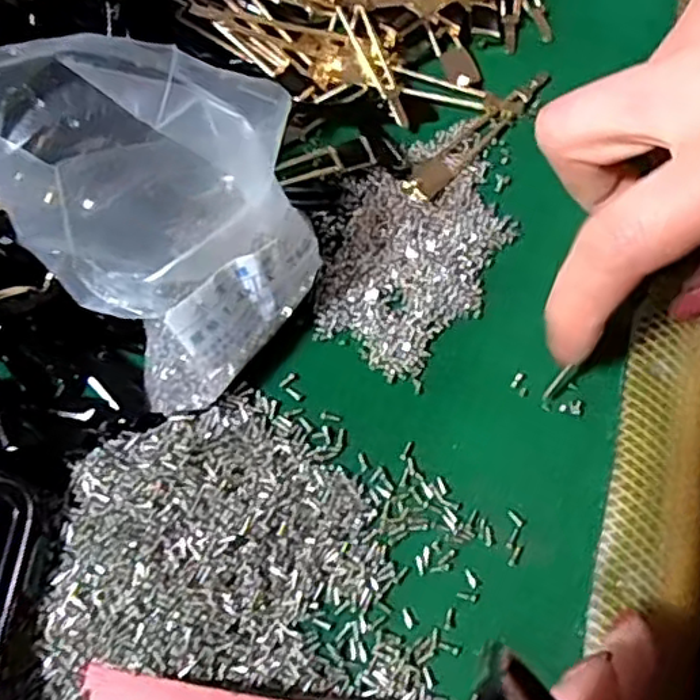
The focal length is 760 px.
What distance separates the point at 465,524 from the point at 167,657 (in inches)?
3.40

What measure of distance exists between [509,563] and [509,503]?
16 mm

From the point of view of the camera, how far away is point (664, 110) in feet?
0.608

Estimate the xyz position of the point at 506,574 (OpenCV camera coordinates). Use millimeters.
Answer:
(44, 62, 213)

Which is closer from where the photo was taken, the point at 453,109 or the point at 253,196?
the point at 253,196

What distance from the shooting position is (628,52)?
0.265 meters

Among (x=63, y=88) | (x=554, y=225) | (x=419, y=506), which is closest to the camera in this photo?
(x=63, y=88)

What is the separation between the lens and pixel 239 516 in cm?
21.1

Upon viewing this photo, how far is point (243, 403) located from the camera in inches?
9.07

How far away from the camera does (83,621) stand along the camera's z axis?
0.202 metres

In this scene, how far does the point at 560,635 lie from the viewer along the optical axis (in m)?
0.208

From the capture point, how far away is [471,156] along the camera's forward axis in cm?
25.1

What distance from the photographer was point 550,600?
8.30 inches

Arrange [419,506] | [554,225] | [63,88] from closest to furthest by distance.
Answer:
[63,88] → [419,506] → [554,225]

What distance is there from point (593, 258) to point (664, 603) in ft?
0.320

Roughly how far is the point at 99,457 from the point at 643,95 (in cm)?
17.5

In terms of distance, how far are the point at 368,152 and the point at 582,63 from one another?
0.086 metres

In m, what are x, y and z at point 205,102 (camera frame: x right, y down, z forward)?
(-0.038, -0.065, 0.200)

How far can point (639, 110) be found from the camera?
18.9cm

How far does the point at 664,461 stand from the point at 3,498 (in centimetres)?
17.9

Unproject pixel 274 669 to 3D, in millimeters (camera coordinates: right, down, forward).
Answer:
(-20, 84, 206)

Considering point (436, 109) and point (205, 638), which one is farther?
point (436, 109)
